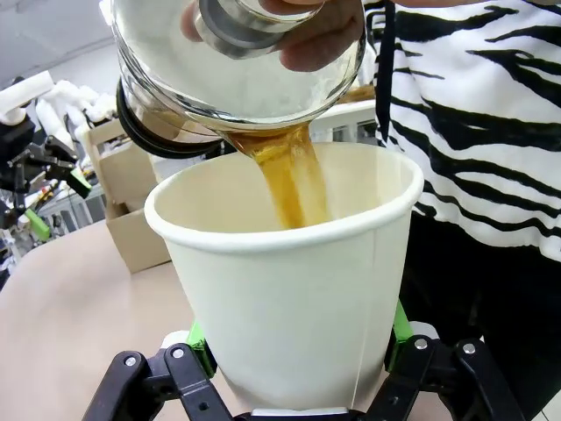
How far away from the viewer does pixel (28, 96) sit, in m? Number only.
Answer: 0.24
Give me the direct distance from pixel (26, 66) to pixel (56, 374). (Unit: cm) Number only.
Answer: 610
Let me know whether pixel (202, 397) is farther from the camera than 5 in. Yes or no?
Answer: No
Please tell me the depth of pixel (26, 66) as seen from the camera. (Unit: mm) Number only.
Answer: 3772
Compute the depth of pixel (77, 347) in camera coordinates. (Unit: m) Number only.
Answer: 0.31
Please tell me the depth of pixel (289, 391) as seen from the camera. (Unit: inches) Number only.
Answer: 4
